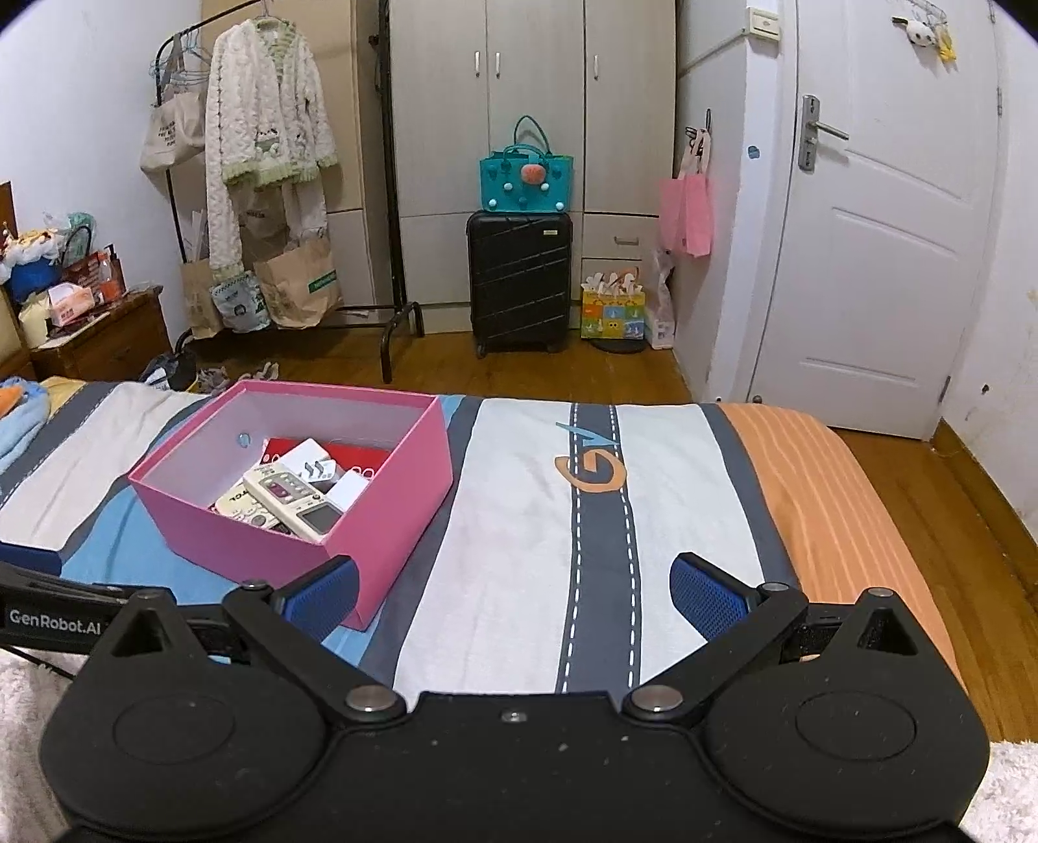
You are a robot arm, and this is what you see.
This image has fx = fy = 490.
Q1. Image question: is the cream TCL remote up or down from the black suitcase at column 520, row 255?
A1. down

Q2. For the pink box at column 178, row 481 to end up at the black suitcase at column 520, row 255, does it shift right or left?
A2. right

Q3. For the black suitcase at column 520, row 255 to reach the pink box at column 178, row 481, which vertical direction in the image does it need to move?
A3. down

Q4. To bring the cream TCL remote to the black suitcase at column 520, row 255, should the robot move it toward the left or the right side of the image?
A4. right

